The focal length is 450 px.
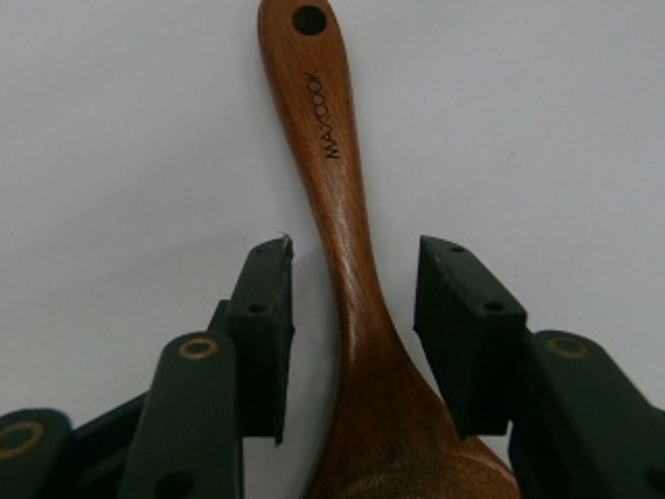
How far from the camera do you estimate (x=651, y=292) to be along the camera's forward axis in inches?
5.09

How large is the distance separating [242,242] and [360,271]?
0.110 ft

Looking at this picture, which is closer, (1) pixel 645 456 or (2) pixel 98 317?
(1) pixel 645 456

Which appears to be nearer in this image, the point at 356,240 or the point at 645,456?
the point at 645,456

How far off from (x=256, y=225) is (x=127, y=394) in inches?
2.11

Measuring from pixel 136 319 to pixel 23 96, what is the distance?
2.85 inches

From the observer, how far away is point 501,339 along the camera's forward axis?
0.233 ft

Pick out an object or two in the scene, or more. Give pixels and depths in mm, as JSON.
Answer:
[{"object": "wooden spoon", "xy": [341, 219], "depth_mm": 113}]

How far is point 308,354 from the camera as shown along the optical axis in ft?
0.38

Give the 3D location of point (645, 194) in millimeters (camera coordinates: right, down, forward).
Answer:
(91, -16, 136)

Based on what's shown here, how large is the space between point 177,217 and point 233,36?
0.191ft

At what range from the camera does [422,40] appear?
5.52 inches

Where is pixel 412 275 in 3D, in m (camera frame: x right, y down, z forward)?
(0.022, 0.007, 0.124)

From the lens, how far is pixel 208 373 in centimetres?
6.1

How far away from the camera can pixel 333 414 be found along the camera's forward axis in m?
0.11

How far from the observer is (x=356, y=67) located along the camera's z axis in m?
0.14

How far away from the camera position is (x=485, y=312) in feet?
0.23

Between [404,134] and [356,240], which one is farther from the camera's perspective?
[404,134]
